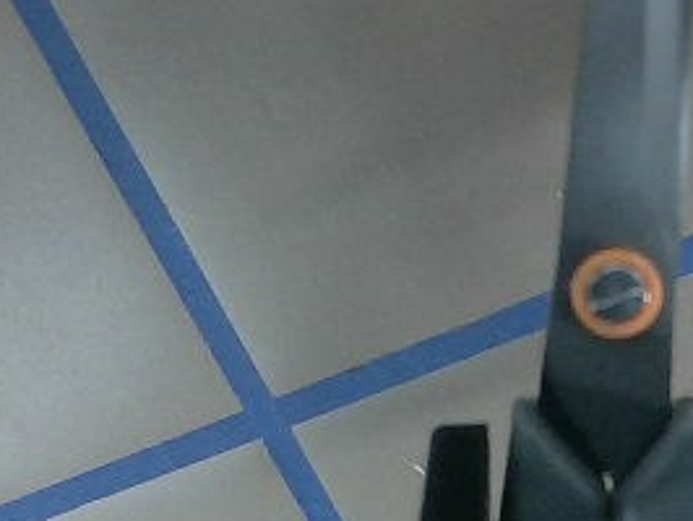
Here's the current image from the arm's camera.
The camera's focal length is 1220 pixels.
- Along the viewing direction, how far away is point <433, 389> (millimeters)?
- 350 millimeters
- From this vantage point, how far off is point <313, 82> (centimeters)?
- 32.7 centimeters
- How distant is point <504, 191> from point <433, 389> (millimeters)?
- 63 millimeters
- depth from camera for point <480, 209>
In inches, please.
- 12.9 inches
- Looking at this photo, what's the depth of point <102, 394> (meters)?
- 0.376 meters
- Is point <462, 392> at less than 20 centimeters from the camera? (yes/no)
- no
